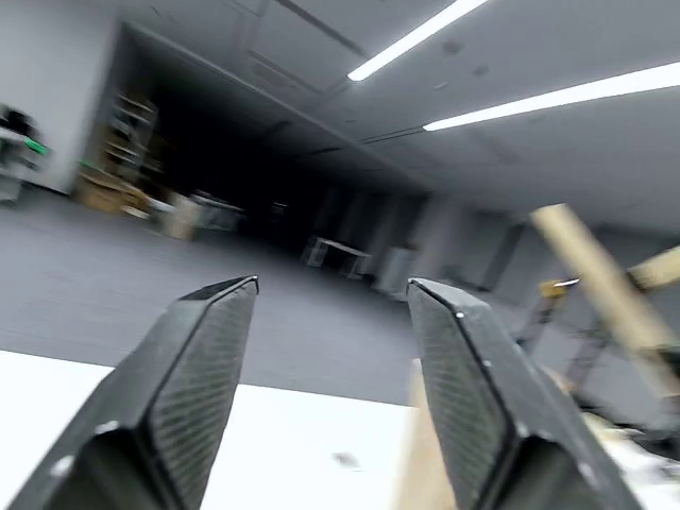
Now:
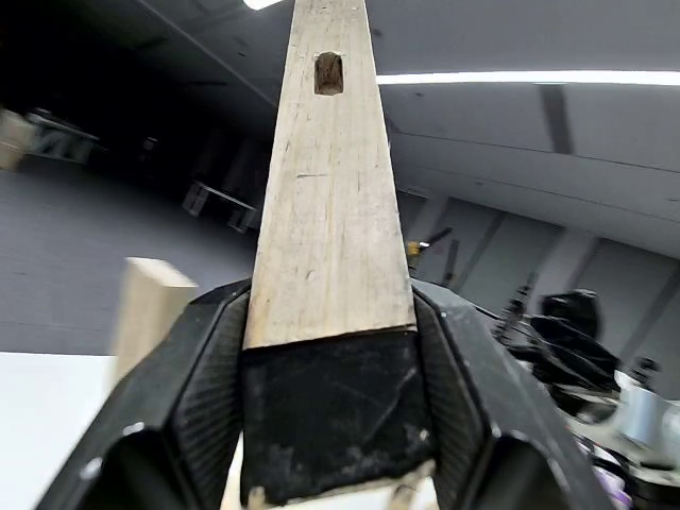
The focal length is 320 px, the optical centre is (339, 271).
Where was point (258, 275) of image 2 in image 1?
moved
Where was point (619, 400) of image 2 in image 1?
out of view
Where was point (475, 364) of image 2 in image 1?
on the gripper
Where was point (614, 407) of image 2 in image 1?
out of view
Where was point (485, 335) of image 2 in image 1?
on the gripper
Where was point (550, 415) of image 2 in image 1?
on the gripper
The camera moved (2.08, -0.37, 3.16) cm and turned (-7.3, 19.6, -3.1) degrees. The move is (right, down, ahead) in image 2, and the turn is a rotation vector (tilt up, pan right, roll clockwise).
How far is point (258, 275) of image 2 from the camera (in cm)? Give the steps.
Match in image 1: it moved, so can't triangulate
Depth by eye ≈ 8.4 cm
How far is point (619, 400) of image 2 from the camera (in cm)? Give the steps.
Match in image 1: out of view, so can't triangulate
Depth by eye ≈ 27.5 cm
